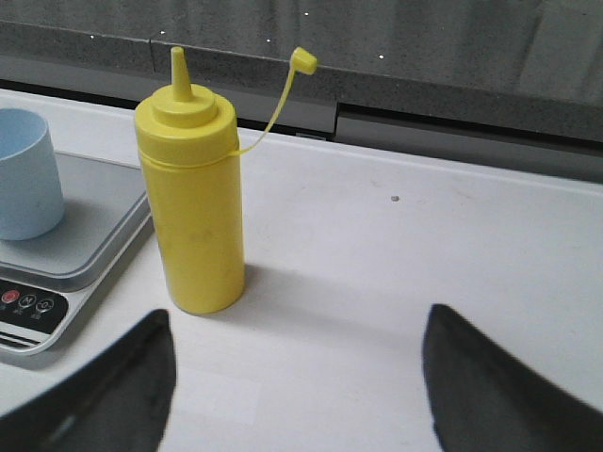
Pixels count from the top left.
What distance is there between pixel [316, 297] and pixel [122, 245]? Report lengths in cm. 16.6 cm
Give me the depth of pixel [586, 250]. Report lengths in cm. 44.3 cm
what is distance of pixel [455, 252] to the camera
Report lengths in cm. 43.3 cm
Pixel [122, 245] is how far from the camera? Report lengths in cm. 38.6 cm
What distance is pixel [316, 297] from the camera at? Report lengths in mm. 385 mm
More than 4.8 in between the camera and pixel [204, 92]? yep
